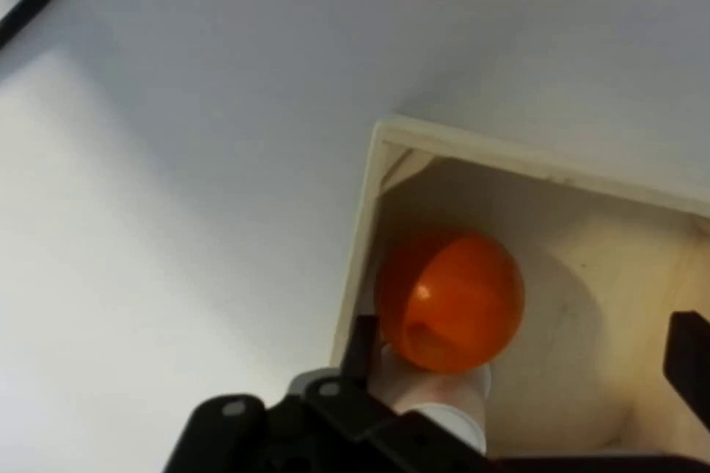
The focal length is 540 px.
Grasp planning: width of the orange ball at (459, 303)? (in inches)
Best guess: 1.9 inches.
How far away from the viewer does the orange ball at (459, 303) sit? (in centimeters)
Around 16.4 centimeters.
